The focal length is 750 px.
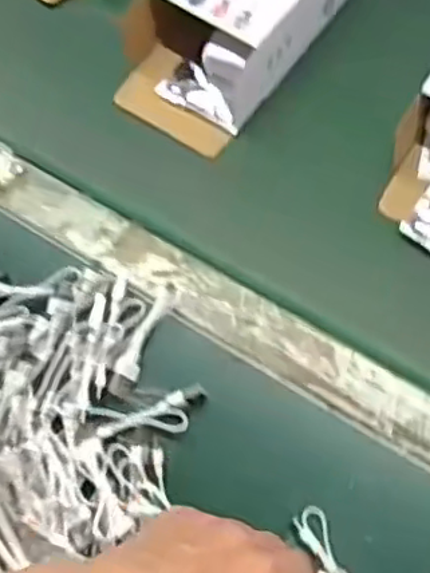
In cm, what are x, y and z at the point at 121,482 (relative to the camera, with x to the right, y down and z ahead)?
(-5.4, 11.4, 43.7)

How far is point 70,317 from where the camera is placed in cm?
47.2

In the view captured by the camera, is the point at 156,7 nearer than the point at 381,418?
No

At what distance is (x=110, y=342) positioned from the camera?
1.535 ft

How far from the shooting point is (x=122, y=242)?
50.8 centimetres

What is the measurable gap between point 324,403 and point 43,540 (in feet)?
0.582

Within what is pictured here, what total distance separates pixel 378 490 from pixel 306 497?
0.049 m

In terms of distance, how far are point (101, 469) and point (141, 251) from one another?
153 millimetres

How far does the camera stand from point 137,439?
0.436 meters

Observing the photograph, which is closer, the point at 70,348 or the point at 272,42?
the point at 70,348

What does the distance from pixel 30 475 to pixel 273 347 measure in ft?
0.535

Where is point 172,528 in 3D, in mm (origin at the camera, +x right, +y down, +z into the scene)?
(-19, 112, 346)

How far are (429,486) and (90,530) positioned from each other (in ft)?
0.716

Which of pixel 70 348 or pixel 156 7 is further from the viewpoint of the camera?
pixel 156 7

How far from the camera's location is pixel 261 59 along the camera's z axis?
1.734 ft

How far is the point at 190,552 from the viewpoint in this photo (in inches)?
12.90

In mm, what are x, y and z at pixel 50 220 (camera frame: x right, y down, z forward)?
(-112, -45, 526)

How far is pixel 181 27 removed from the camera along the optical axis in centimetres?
55.2

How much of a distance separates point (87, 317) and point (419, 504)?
0.246m

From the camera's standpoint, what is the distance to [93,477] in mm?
428

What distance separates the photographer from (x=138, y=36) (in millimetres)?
565
